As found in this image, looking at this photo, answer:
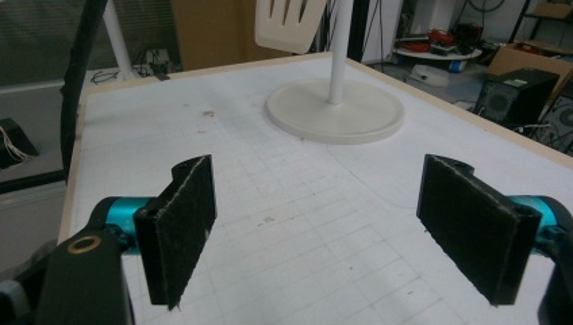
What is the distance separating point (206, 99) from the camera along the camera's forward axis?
48.8 cm

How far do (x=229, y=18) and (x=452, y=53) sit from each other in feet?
7.48

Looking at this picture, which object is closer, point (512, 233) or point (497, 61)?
point (512, 233)

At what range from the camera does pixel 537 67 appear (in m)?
2.17

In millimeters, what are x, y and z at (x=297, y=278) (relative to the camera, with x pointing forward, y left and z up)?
(219, -9, -86)

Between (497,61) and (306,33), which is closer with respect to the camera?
(306,33)

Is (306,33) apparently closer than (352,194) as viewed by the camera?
Yes

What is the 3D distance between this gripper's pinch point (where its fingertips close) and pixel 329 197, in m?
0.19

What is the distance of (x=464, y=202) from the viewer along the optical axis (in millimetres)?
79

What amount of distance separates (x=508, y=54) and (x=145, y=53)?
10.186 ft

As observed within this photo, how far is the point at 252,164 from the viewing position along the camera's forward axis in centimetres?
33.8

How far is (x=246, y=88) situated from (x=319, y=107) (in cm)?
16.0

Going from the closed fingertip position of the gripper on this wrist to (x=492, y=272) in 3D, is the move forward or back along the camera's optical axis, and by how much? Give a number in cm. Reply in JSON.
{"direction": "back", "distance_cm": 4.4}

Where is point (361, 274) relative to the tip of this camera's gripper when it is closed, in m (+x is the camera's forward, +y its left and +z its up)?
(0.110, -0.049, -0.076)

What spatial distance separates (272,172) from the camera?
0.33 metres

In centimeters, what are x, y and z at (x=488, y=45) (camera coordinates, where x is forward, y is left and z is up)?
(299.5, -209.2, 121.2)

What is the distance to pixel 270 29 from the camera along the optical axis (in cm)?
27.4

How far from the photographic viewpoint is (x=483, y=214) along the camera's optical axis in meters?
0.07

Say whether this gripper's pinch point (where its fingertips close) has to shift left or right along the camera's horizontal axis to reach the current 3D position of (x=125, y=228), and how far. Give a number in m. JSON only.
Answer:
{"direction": "left", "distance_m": 0.049}

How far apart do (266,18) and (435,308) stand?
27.3 cm

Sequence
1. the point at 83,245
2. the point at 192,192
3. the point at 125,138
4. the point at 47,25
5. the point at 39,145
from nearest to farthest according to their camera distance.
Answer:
the point at 83,245
the point at 192,192
the point at 125,138
the point at 39,145
the point at 47,25

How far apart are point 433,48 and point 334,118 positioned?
3.04m

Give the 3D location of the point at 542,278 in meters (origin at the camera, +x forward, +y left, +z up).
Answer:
(0.219, -0.193, -0.086)

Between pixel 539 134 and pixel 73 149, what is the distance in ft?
6.20

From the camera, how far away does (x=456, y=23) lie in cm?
326.8

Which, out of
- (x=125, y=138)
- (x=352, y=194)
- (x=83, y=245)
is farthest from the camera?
(x=125, y=138)

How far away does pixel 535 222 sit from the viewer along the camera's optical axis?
62 mm
